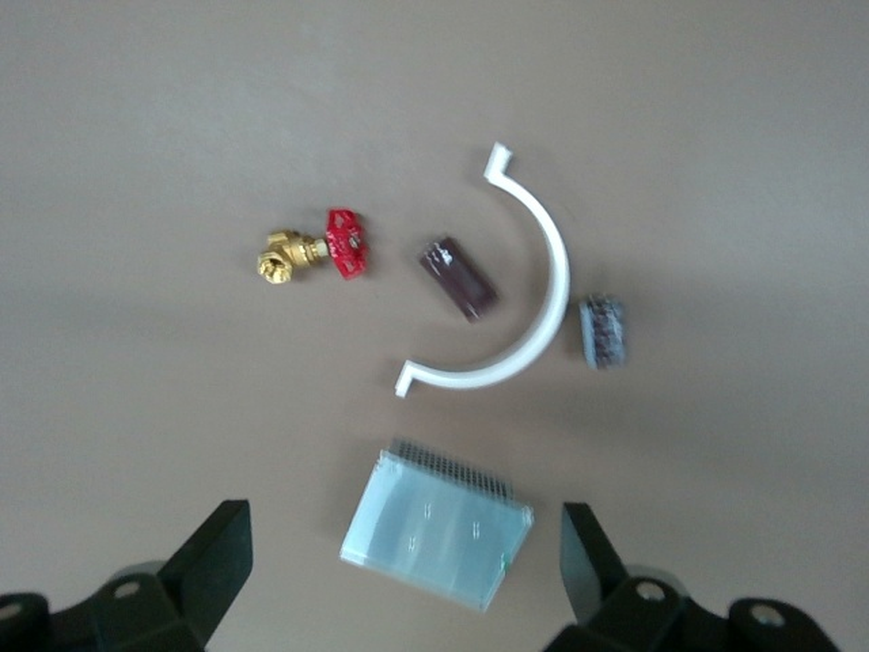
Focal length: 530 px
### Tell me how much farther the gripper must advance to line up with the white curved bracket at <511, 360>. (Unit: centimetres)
25.3

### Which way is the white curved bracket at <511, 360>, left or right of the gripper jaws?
right

